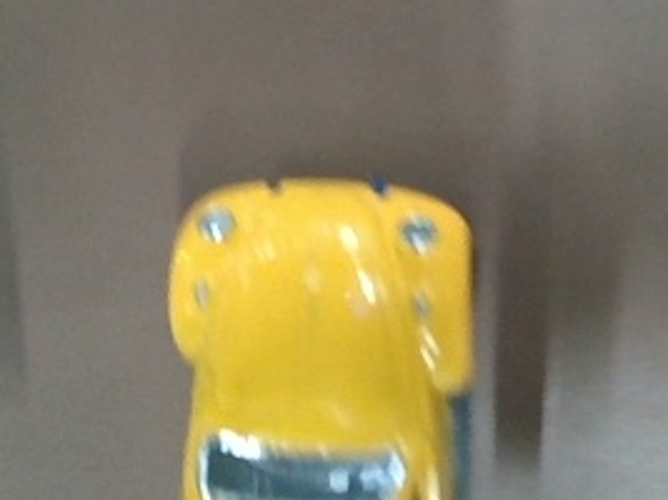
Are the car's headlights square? No, the car's headlights are round.
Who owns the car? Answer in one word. Unknown
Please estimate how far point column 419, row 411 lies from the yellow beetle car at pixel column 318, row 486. Around 1.7 cm, point to point.
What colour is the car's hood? The car's hood is yellow.
